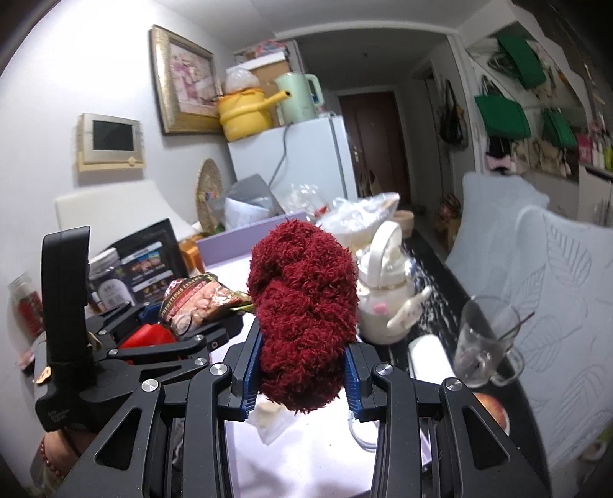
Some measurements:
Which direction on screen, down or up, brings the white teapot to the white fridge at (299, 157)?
Up.
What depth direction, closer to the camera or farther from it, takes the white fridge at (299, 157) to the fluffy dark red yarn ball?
Closer.
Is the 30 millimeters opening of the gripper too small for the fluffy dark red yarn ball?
Yes.
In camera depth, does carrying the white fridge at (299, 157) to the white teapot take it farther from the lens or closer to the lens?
Closer.
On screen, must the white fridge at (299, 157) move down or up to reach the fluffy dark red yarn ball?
Down.
